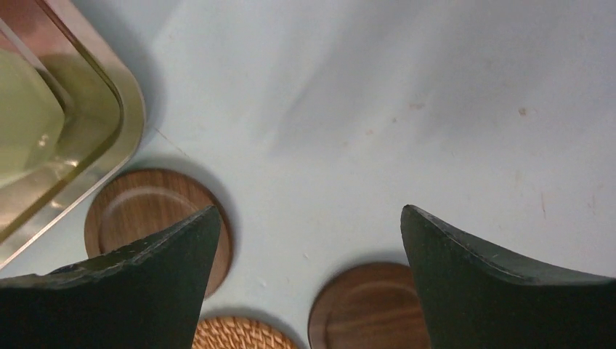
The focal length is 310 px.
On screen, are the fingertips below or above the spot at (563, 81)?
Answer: Below
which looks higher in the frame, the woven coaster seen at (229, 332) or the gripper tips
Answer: The gripper tips
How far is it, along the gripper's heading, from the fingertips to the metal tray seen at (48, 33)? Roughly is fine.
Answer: Around 8 cm
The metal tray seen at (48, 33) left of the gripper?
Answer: Yes
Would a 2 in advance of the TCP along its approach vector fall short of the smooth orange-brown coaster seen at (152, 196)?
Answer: No
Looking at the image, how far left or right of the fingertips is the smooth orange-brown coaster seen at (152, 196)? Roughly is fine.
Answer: Left 9 cm
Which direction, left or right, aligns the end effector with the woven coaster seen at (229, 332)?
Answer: Left
